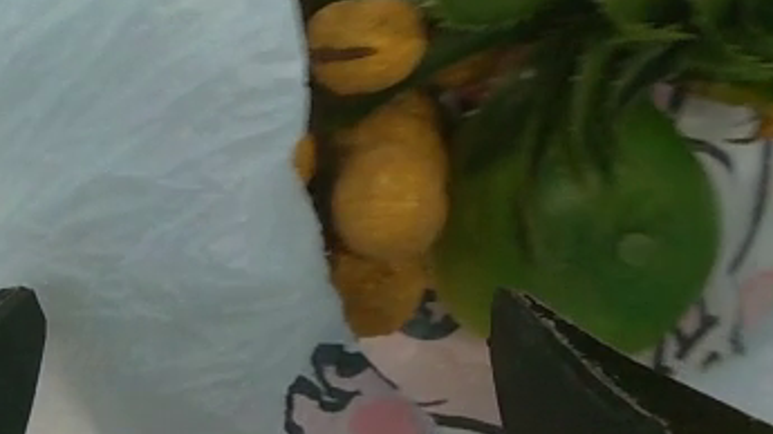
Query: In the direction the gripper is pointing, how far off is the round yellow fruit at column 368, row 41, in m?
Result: 0.046 meters
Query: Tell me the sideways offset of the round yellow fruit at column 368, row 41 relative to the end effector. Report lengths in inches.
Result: 0.8 inches right
